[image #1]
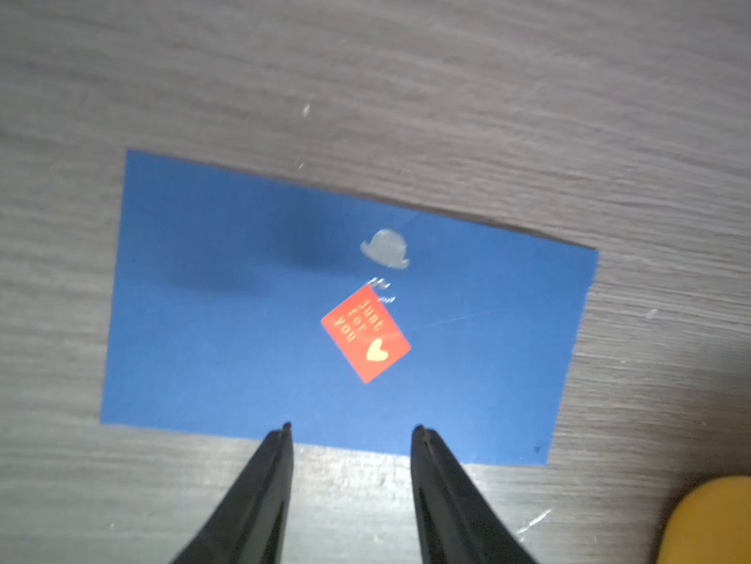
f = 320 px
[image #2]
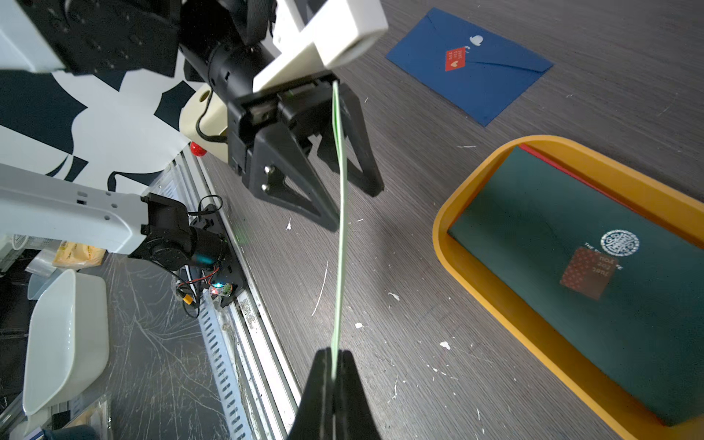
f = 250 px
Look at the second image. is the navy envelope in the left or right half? right
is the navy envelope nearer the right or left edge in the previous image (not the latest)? left
